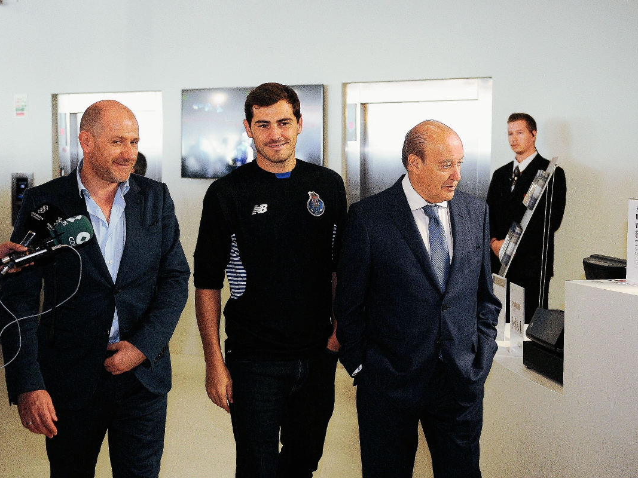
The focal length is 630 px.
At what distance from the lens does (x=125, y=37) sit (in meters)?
5.85

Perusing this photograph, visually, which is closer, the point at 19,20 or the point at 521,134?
the point at 521,134

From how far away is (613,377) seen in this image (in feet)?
6.84

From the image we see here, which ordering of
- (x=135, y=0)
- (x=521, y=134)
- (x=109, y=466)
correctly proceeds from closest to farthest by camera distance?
1. (x=109, y=466)
2. (x=521, y=134)
3. (x=135, y=0)

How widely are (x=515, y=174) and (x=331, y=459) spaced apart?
8.19ft

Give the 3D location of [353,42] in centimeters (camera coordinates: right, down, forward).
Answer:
(29, -164, 525)

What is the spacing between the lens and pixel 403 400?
196 cm

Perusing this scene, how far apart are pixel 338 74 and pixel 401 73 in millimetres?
539

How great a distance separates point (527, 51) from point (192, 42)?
113 inches

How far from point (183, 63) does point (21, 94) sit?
177 centimetres

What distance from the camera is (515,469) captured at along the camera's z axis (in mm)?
2592

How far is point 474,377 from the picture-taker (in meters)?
1.98

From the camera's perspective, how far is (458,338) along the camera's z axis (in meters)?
1.96

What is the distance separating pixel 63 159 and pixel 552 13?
4625 mm

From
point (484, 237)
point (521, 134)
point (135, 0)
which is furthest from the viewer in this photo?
point (135, 0)

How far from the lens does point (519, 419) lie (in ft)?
8.43

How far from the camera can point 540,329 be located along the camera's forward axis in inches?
101

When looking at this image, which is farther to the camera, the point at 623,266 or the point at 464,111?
the point at 464,111

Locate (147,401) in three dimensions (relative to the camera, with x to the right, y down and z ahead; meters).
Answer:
(-0.55, 0.53, 2.04)

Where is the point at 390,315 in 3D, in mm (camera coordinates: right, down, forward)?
(225, 243, 1982)

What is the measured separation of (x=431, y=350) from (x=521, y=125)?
313 centimetres

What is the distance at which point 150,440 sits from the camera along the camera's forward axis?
2.05 m

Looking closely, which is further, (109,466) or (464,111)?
(464,111)
